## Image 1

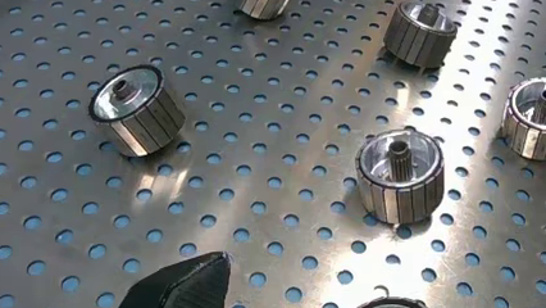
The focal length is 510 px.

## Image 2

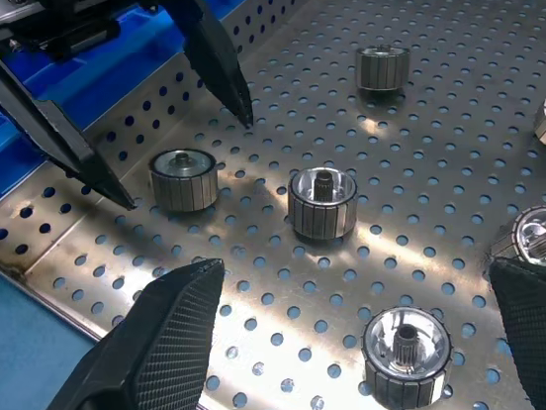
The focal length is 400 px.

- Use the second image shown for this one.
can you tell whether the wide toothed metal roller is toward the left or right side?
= left
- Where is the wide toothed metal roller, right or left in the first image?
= left
